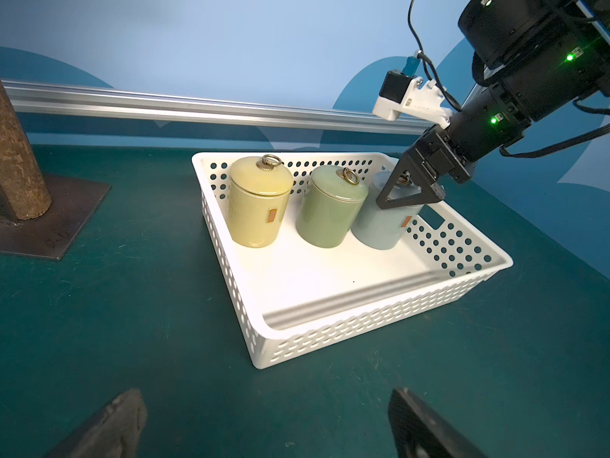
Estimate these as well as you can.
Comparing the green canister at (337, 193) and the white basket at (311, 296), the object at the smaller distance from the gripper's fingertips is the white basket.
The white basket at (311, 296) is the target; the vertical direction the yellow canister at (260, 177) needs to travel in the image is down.
